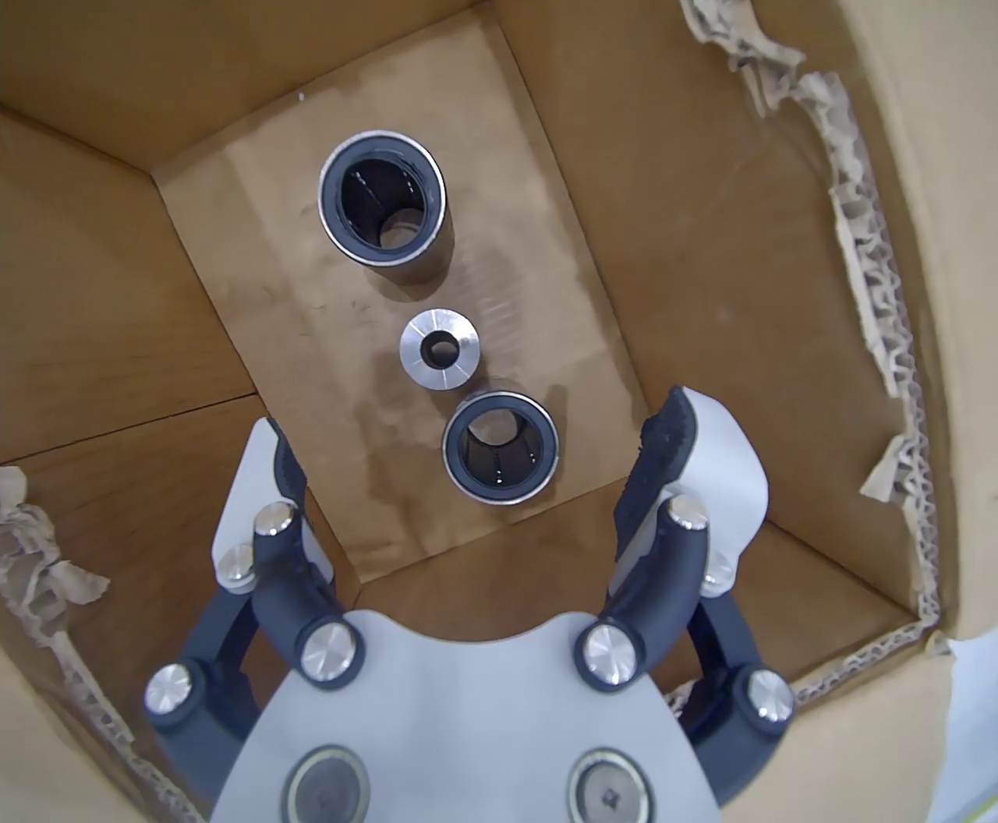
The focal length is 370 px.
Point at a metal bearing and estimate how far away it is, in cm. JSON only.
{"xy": [383, 192], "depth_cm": 17.3}
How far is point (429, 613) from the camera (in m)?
0.191
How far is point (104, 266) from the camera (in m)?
0.150
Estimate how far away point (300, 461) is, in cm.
22.9
